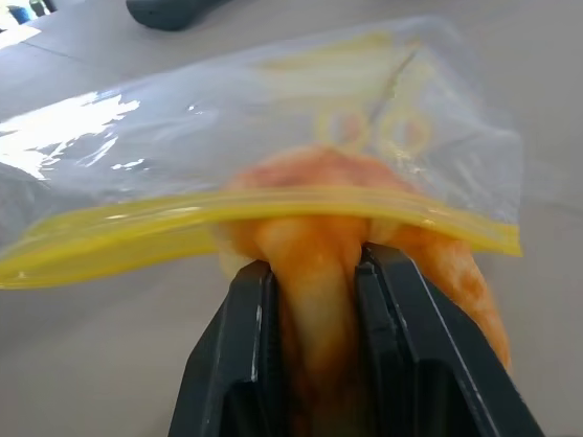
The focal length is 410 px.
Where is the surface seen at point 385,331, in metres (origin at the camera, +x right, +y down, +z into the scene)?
(0.014, 0.017, 0.063)

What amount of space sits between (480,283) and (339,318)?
0.156ft

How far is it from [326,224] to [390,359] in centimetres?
2.9

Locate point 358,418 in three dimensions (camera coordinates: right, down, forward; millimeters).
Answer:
(11, 33, 68)

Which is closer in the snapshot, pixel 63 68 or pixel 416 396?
pixel 416 396

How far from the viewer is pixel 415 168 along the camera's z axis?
0.442 feet

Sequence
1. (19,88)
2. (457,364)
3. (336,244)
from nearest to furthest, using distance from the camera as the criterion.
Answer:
(457,364) → (336,244) → (19,88)

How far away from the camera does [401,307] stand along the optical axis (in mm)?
65

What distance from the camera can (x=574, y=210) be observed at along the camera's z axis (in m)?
0.164

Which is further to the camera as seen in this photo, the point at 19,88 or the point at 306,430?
the point at 19,88

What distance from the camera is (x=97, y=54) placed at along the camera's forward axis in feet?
1.420

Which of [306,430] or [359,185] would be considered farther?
[359,185]

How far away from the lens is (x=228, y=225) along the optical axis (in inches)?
3.49

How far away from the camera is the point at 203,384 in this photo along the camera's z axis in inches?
2.38

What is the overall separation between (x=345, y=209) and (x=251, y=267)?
0.022m

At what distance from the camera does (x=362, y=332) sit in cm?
6.7

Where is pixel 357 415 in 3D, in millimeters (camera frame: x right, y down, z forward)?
(11, 33, 68)

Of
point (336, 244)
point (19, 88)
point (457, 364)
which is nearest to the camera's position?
point (457, 364)

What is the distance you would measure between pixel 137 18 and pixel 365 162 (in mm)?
440

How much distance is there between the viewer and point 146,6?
42.9cm

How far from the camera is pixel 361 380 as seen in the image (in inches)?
2.71

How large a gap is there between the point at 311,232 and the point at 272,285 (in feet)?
0.042
